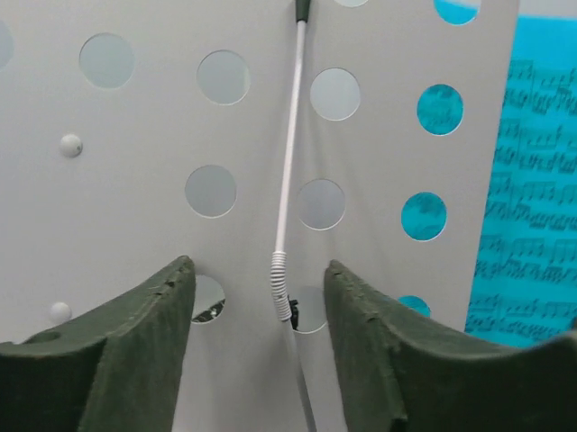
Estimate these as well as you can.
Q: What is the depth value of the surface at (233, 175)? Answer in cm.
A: 15.4 centimetres
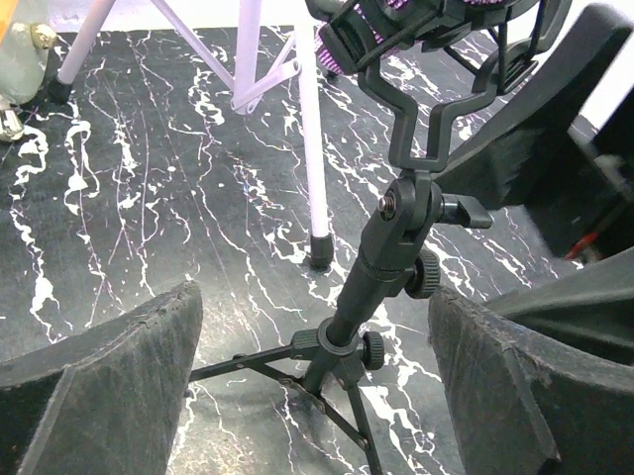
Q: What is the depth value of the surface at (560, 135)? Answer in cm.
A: 19.3 centimetres
